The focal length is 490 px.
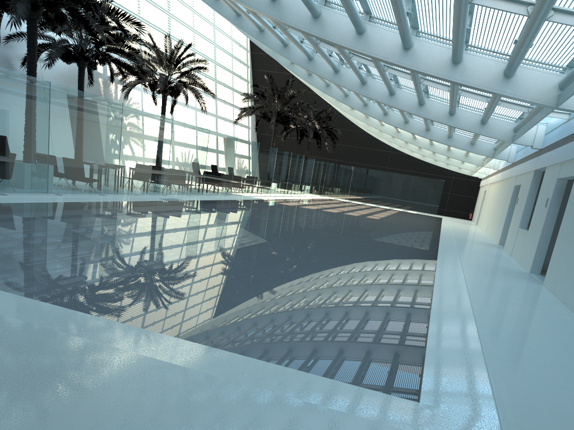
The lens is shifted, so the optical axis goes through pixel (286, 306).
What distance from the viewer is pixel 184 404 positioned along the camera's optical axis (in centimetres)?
299

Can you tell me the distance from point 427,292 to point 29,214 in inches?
290

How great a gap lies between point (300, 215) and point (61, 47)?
33.0ft

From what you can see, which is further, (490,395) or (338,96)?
(338,96)

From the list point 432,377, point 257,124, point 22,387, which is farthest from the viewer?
point 257,124

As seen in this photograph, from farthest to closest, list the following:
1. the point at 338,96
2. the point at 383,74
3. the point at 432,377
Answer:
the point at 338,96 > the point at 383,74 > the point at 432,377

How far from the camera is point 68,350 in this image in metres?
3.49

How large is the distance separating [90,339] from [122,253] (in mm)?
3582

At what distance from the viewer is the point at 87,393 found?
9.64 feet

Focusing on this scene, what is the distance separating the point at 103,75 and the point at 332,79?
13.2 meters

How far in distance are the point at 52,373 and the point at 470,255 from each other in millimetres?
12702

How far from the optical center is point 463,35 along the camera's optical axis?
24.7 ft

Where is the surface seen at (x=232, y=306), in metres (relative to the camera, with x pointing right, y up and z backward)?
(-0.59, -0.01, -5.35)

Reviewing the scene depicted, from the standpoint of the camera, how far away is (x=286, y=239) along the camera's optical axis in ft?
36.9

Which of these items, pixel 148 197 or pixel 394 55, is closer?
pixel 394 55

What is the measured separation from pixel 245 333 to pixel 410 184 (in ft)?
118

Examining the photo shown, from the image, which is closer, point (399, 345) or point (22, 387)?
point (22, 387)

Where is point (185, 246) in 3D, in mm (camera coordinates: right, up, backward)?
(-1746, 1023, -8433)

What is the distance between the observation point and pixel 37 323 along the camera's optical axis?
12.9 ft

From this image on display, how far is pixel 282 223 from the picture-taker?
14727mm

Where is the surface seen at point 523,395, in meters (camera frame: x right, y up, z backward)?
(1.93, -0.73, -4.00)

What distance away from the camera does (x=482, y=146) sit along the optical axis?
20.1 meters

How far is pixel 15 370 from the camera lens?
3069mm
